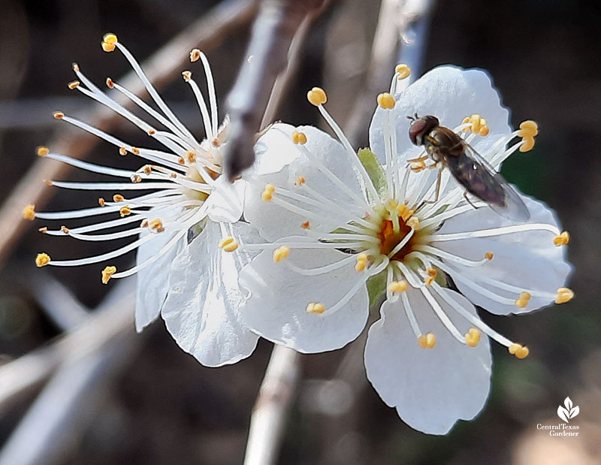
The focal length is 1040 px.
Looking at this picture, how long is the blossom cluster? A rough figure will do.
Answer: Roughly 3 cm.
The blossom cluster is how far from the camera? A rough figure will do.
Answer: About 6 cm.
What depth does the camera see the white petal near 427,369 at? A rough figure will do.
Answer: 6 cm from the camera.
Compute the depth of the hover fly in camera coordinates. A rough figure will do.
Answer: Roughly 6 cm from the viewpoint.
